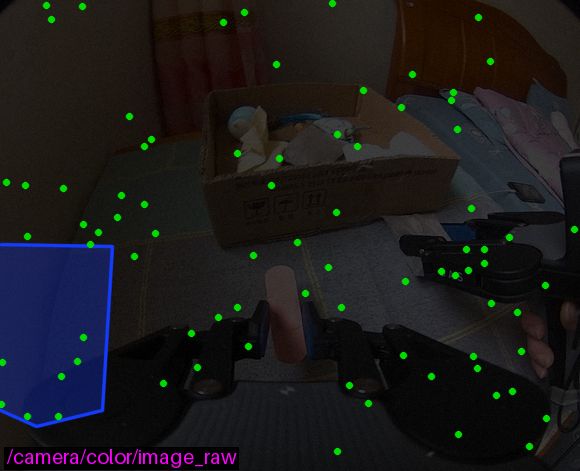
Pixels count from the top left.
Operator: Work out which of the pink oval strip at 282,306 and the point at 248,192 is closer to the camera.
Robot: the pink oval strip at 282,306
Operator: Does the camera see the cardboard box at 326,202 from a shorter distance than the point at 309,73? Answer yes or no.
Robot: yes
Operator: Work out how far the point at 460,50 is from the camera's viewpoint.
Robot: ~81.0 cm
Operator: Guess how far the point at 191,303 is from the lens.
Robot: ~20.4 cm
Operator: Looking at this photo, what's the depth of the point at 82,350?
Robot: ~16.6 cm
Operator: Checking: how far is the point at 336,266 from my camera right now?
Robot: ~23.3 cm
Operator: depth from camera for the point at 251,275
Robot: ~22.4 cm
